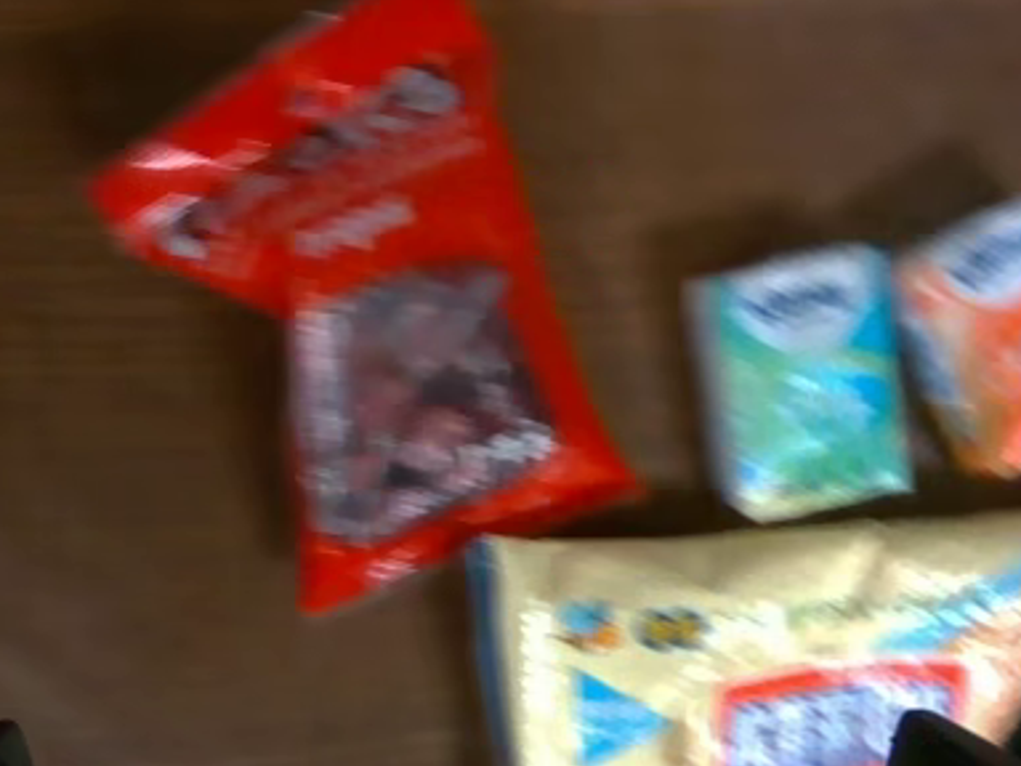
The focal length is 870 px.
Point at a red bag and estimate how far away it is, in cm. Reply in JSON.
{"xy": [320, 192], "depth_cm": 21.9}
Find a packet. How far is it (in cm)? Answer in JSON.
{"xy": [711, 666], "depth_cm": 26.3}
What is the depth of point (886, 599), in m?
0.265
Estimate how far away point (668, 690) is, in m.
0.262
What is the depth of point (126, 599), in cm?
28.8
